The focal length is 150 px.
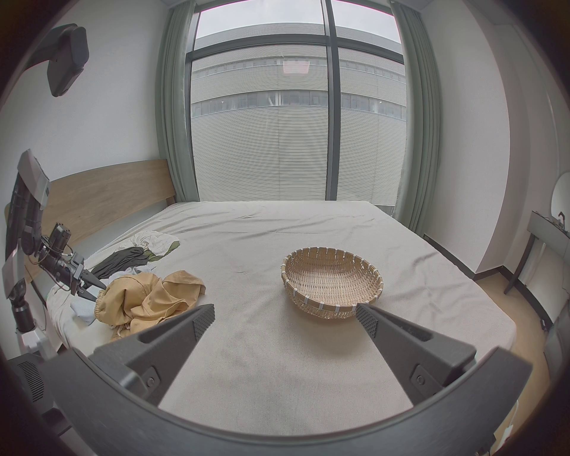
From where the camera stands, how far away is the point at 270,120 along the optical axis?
123.8 centimetres

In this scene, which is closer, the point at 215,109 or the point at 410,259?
the point at 410,259

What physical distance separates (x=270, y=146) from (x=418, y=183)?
146.2cm

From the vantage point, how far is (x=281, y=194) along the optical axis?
1.501 metres

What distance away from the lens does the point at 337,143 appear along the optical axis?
3.941ft

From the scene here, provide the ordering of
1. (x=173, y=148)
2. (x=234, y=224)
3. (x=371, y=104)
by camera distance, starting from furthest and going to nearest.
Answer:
(x=173, y=148) > (x=371, y=104) > (x=234, y=224)

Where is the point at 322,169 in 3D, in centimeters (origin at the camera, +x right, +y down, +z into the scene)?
(35.8, -56.8, 141.0)

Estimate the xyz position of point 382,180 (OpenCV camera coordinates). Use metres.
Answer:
(0.949, -0.469, 1.308)

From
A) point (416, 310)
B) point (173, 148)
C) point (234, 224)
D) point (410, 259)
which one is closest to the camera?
point (416, 310)

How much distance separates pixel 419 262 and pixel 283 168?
1287 millimetres

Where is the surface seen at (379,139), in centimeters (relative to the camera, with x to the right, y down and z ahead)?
(86.7, -82.2, 116.2)

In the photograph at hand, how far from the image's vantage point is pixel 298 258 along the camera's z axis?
49.1 centimetres

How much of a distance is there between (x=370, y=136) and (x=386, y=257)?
119.1cm

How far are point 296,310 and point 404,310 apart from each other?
0.298 m

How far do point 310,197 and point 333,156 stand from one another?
451 millimetres

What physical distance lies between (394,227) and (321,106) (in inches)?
48.09

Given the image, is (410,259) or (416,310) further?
(410,259)

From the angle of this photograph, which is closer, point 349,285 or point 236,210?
point 349,285

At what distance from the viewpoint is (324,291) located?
43.1cm

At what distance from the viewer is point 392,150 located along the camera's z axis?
1.183 metres

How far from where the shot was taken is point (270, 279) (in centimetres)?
47.3

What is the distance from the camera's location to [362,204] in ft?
4.162

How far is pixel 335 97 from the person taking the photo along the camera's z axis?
1027mm
